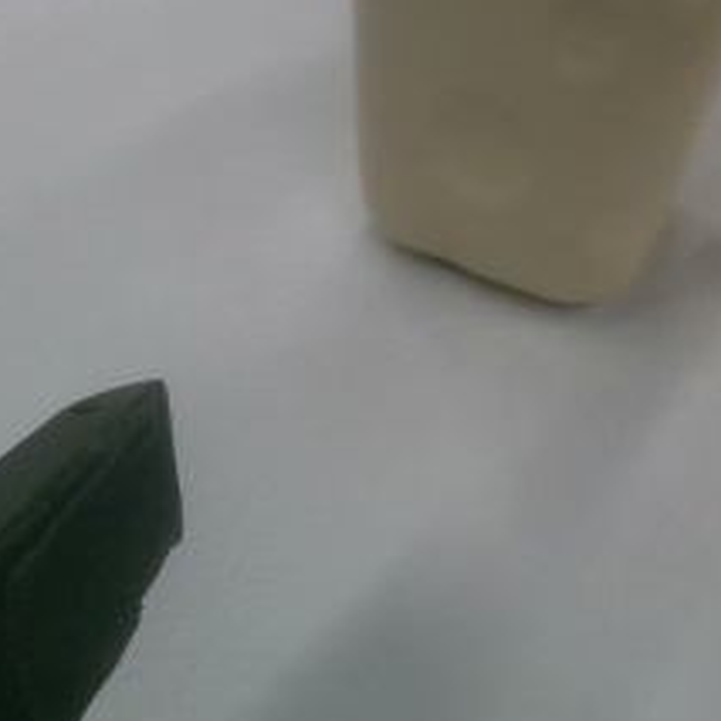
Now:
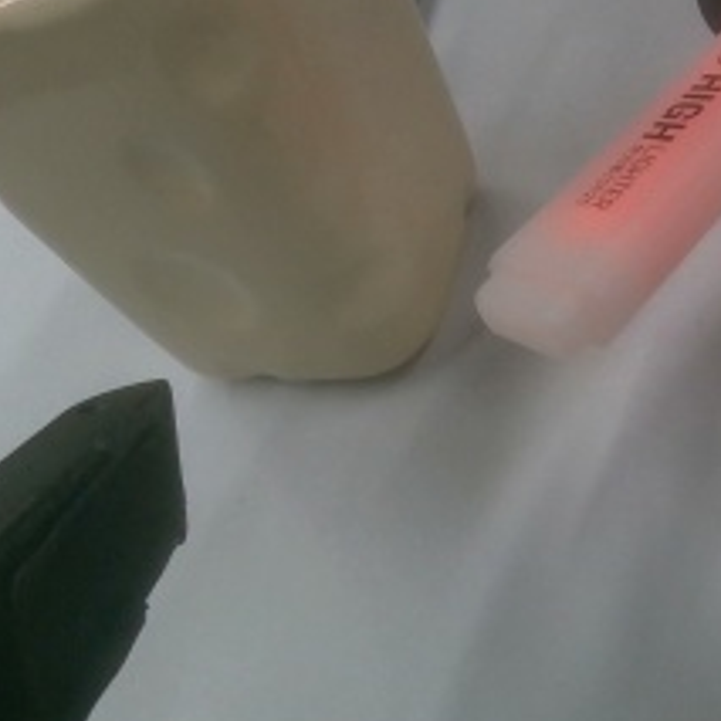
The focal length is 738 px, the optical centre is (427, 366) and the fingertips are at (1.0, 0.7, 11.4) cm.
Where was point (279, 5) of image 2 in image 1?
out of view
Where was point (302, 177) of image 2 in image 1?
[670, 95]
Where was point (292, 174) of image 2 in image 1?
[667, 87]
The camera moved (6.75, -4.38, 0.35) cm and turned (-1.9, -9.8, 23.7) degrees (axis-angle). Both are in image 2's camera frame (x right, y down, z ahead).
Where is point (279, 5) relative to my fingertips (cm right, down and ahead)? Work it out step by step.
In image 1: out of view, so can't triangulate
Estimated depth ≈ 12.0 cm
Right of the camera = (x − centre x) × depth ÷ focal length = (279 − 427) × 12.0 ÷ 738 = -2.4 cm
Down from the camera = (y − centre y) × depth ÷ focal length = (5 − 366) × 12.0 ÷ 738 = -5.9 cm
From the fingertips = (right, down, depth) − fingertips = (-2.4, -5.9, 12.0) − (1.0, 0.7, 11.4) = (-3.4, -6.6, 0.6) cm
Would the fingertips close on that exact spot? no
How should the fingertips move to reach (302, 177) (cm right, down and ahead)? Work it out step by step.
In image 1: (670, 95)
Lens distortion: small
Without the rotation = (670, 95) rotated by (1.9, 9.8, -23.7) degrees = (671, -58)
Shift in x = 671 − 302 = 369 px
Pixels from centre = 671 − 427 = 244 px
Depth = (focal length × move right − pixels from centre × move ahead) ÷ shift = (738 × 6.75 − 244 × 0.35) ÷ 369 = (4981.5 − 85.4) ÷ 369 = 4896.1 ÷ 369 = 13.3 cm
Right of the camera = (x − centre x) × depth ÷ focal length = (302 − 427) × 13.3 ÷ 738 = -2.3 cm
Down from the camera = (y − centre y) × depth ÷ focal length = (177 − 366) × 13.3 ÷ 738 = -3.4 cm
From the fingertips = (right, down, depth) − fingertips = (-2.3, -3.4, 13.3) − (1.0, 0.7, 11.4) = (-3.3, -4.1, 1.9) cm
Would the fingertips close on that exact spot? no
